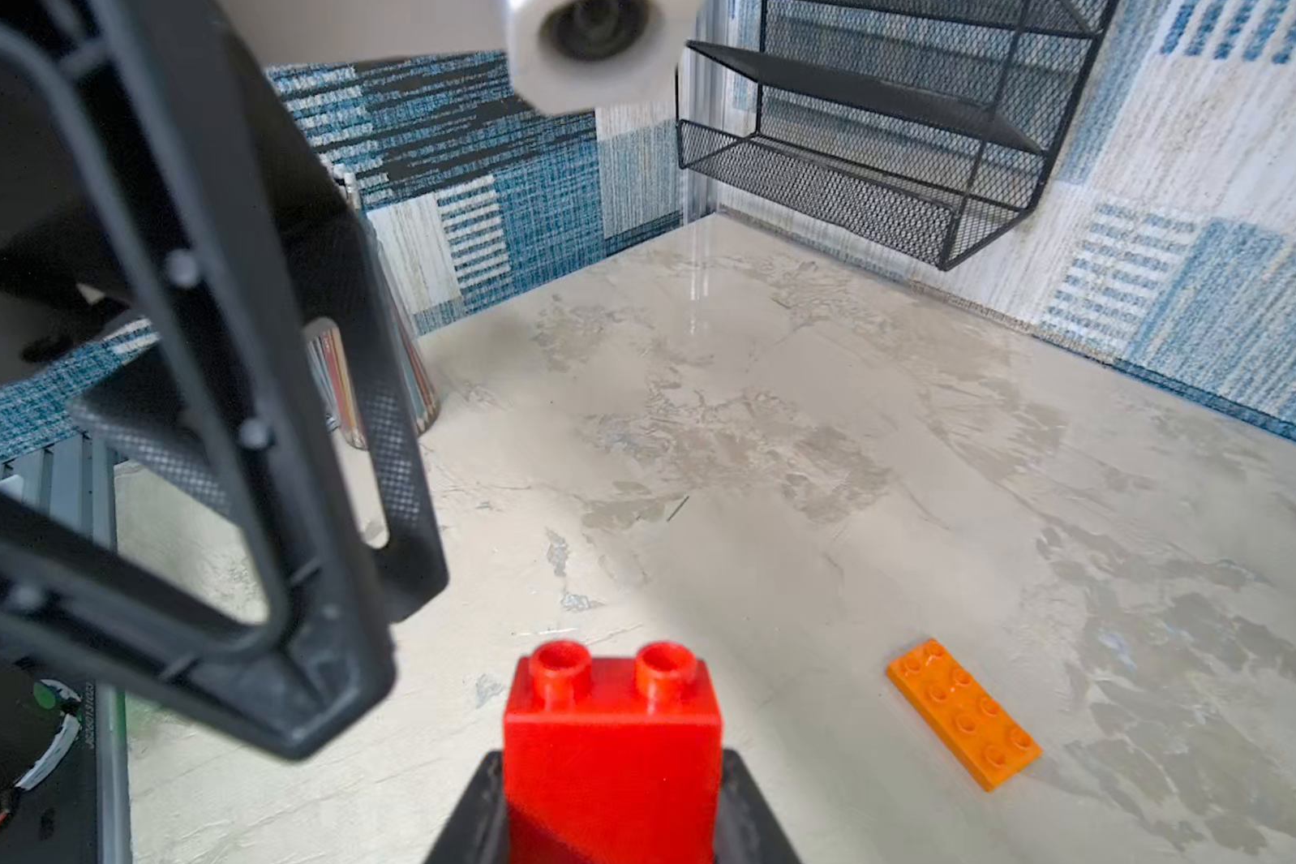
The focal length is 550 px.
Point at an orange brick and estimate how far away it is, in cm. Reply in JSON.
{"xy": [983, 736], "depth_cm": 26.5}
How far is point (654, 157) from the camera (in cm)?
71.2
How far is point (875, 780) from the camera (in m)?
0.26
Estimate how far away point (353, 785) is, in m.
0.28
